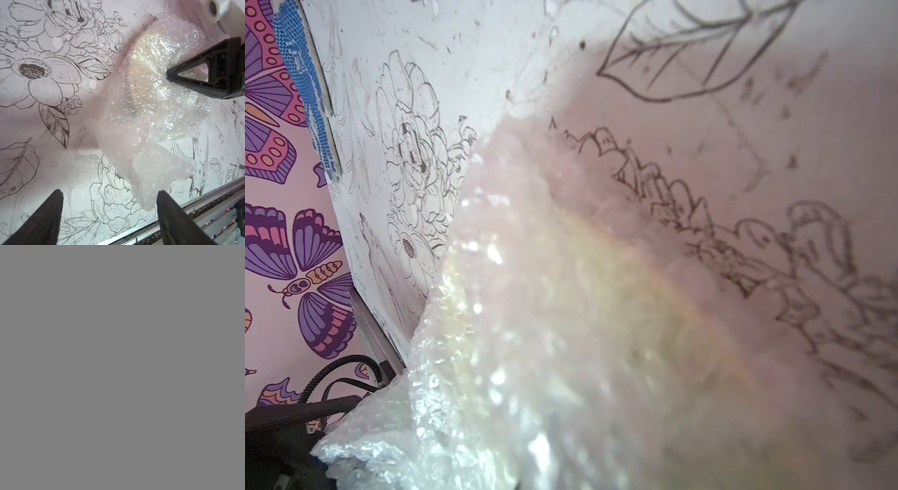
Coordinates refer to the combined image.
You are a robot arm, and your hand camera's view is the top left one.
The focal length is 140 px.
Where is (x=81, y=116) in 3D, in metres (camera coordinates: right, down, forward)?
(-0.049, -0.006, 0.159)

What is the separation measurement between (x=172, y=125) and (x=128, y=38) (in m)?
0.14

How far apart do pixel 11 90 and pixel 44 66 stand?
39mm

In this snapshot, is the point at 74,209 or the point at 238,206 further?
the point at 238,206

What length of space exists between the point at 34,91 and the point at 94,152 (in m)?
0.09

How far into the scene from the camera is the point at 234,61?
180 millimetres

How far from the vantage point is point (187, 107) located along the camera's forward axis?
0.727ft

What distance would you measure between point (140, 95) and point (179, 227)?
0.468ft

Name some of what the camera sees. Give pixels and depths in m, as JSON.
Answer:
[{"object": "cream-yellow plate", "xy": [146, 85], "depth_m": 0.191}]

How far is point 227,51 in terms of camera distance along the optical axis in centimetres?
18.1

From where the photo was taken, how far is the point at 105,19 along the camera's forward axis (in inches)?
7.16

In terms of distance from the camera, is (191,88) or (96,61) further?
(191,88)

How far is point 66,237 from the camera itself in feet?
0.47

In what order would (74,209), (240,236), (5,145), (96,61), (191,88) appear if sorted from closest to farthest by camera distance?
(5,145)
(74,209)
(96,61)
(191,88)
(240,236)

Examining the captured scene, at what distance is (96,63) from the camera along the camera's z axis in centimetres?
17.1

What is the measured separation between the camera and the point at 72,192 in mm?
150

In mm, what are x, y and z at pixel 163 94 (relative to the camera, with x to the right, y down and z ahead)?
(57, -37, 202)

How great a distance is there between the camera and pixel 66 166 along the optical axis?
0.485ft
